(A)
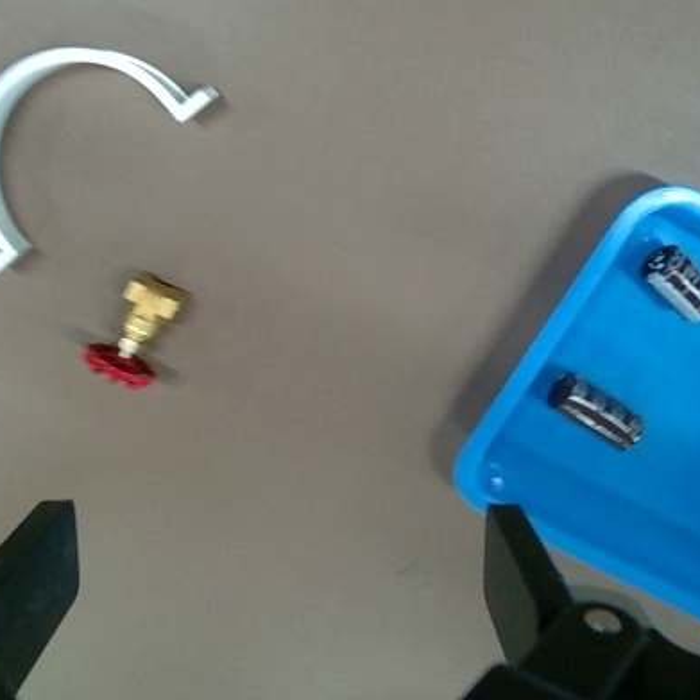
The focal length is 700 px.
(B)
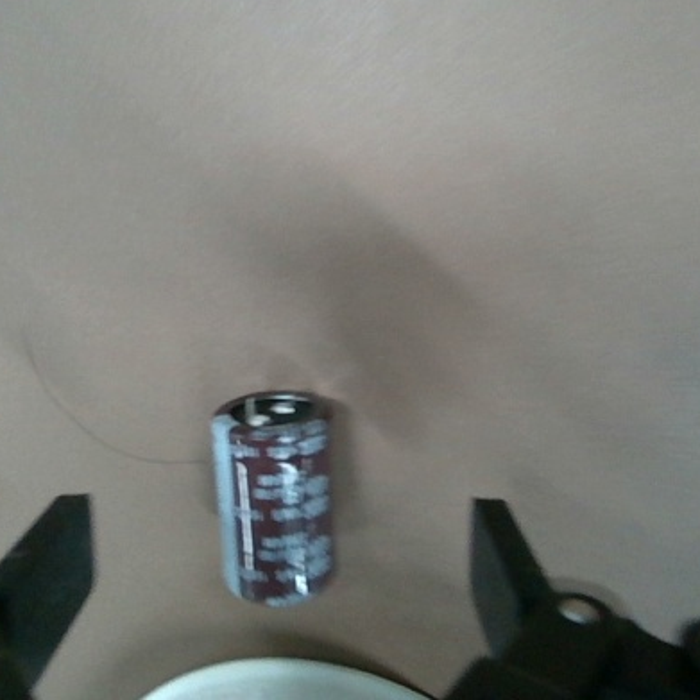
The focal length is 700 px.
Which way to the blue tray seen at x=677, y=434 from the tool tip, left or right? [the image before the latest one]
right
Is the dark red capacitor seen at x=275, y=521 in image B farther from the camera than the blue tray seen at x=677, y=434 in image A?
no
